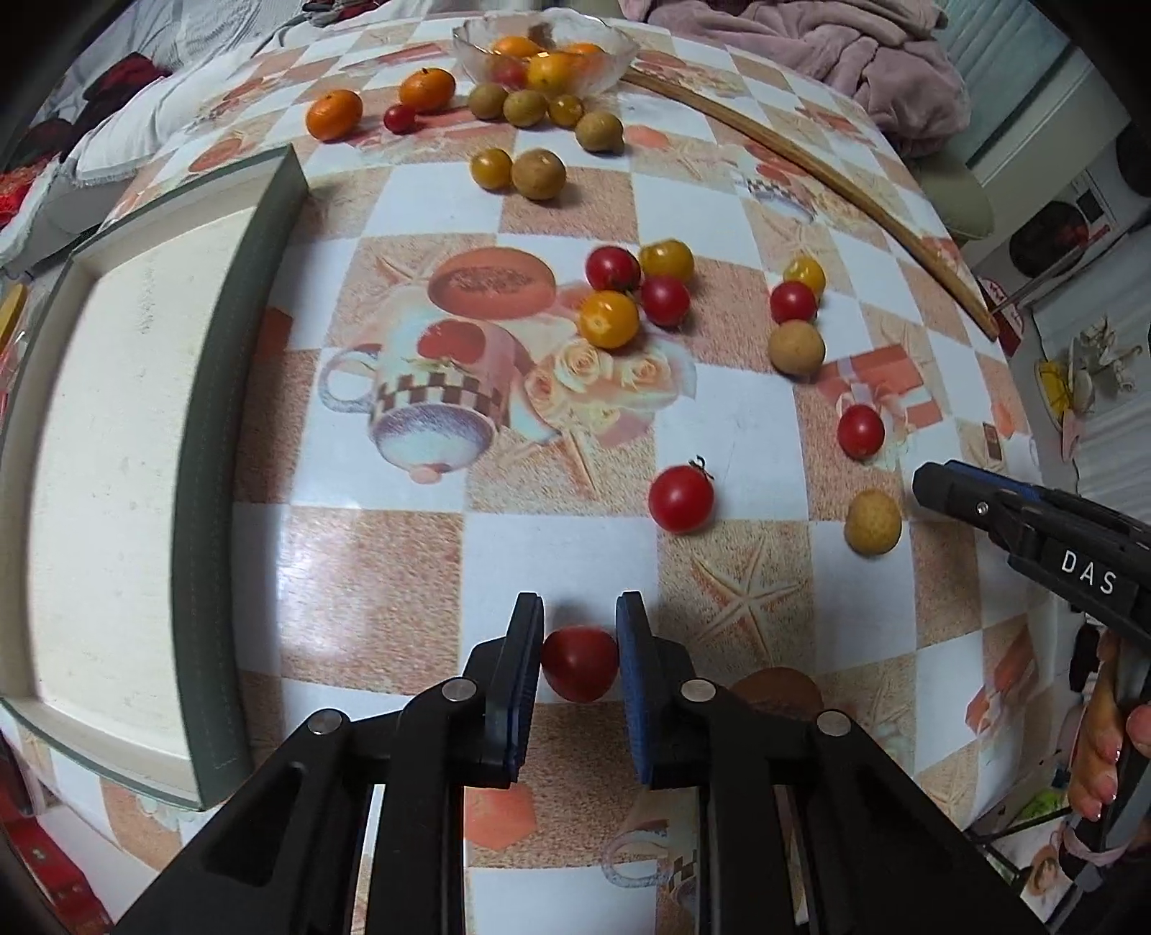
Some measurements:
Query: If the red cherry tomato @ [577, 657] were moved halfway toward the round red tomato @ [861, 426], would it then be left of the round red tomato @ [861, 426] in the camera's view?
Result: yes
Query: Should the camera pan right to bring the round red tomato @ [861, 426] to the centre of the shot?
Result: yes
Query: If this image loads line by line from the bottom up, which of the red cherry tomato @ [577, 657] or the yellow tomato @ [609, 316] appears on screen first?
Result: the red cherry tomato
